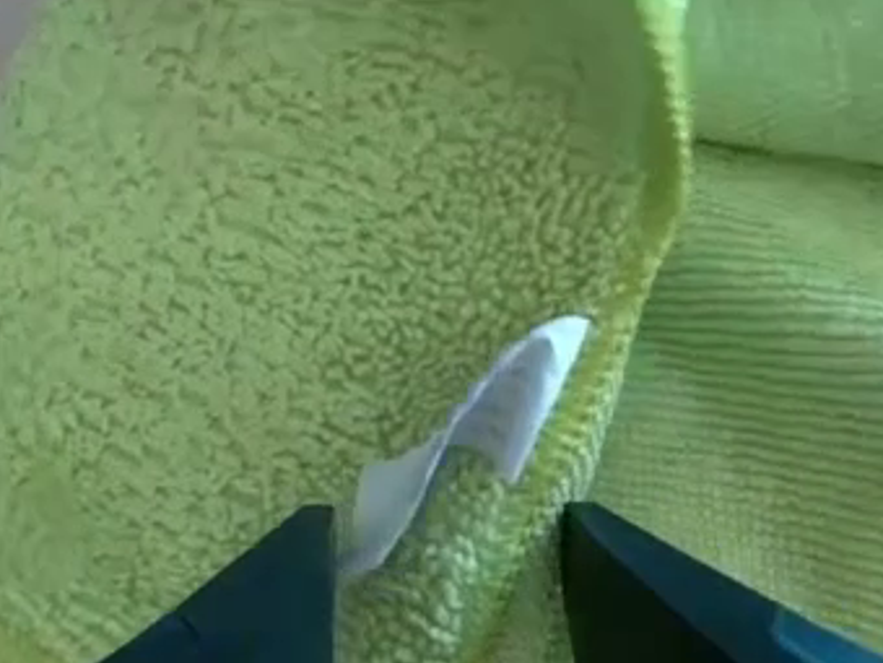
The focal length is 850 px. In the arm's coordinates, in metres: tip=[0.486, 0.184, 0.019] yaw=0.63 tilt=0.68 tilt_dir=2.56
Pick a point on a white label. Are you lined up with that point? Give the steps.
White label: at (499, 417)
Going straight down, the gripper lands at: (452, 539)
Error right in the picture ≈ 0.007 m
Error up in the picture ≈ 0.015 m
Picture right, in the arm's axes = (cos(yaw), sin(yaw)) = (cos(0.63), sin(0.63)) = (0.808, 0.589)
Picture up, in the arm's axes = (-sin(yaw), cos(yaw)) = (-0.589, 0.808)
Move = error right × picture right + error up × picture up = 0.007 × (0.808, 0.589) + 0.015 × (-0.589, 0.808) = (-0.003, 0.016) m
Goal = tip + move = (0.486, 0.184) + (-0.003, 0.016) = (0.483, 0.200) m
Length of the move = √((-0.003)² + 0.016²) = 0.016 m
Lined up (within 0.02 m)? 0.016 < 0.02, so yes
